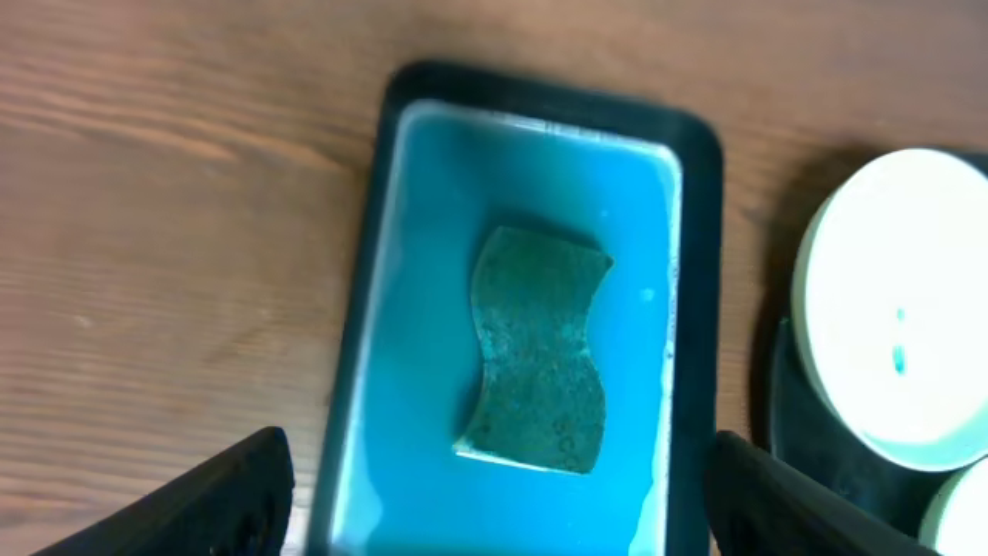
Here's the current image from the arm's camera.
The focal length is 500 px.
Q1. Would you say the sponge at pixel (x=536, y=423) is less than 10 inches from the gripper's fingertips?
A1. yes

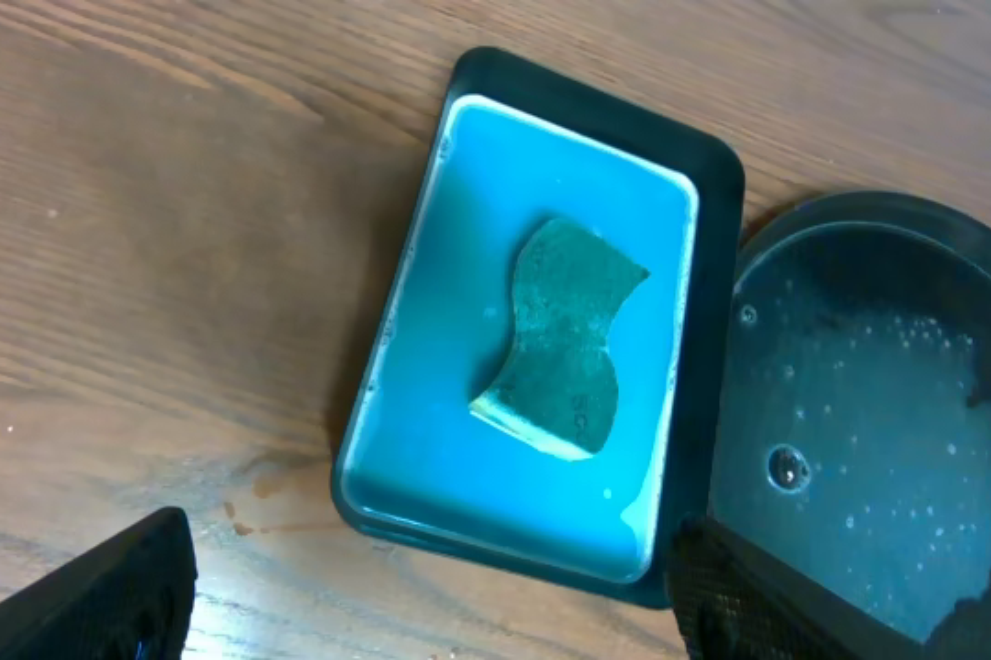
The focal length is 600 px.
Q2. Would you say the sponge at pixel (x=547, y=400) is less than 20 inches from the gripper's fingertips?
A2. yes

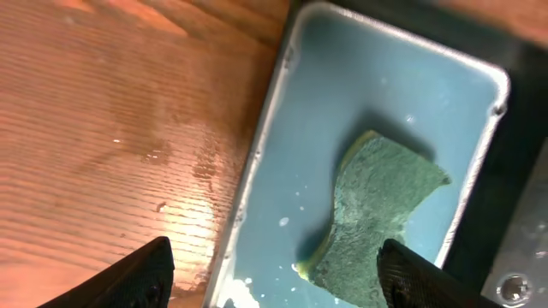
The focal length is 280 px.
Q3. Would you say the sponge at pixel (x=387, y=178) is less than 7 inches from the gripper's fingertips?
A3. yes

